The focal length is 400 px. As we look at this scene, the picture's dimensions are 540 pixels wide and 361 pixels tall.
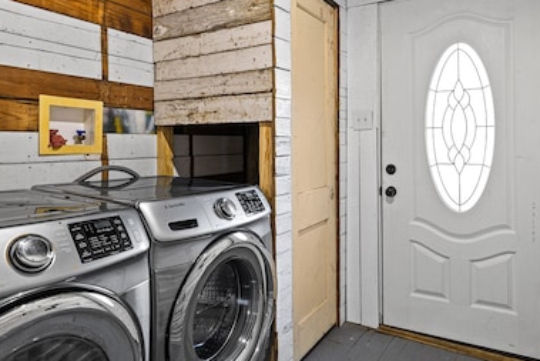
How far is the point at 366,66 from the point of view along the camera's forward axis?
2370 millimetres

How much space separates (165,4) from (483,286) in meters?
2.31

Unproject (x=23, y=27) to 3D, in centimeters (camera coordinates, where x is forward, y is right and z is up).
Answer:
(170, -103, 65)

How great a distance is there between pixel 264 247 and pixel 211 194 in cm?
34

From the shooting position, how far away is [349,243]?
2.55 metres

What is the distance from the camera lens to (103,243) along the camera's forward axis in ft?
3.71

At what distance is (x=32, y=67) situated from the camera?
1.74 m

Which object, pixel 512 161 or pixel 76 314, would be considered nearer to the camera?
pixel 76 314

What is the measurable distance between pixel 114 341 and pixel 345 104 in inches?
72.0

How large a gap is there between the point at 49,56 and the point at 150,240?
1.08 metres

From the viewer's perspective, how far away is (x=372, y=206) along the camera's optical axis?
245cm

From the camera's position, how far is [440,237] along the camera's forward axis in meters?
2.26

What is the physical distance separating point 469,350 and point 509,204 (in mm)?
832

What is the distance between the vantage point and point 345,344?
7.70ft

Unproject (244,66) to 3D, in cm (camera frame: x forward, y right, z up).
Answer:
(182, -11, 54)

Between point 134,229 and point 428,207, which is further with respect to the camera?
point 428,207

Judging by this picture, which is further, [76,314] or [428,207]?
[428,207]

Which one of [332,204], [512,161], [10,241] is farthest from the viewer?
[332,204]

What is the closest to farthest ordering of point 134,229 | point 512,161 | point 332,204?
point 134,229, point 512,161, point 332,204

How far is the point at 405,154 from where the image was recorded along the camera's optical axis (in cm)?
231

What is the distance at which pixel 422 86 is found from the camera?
2.22 meters

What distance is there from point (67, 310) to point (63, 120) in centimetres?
115

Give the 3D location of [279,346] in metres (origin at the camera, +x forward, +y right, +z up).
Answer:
(1.92, 0.06, -0.76)
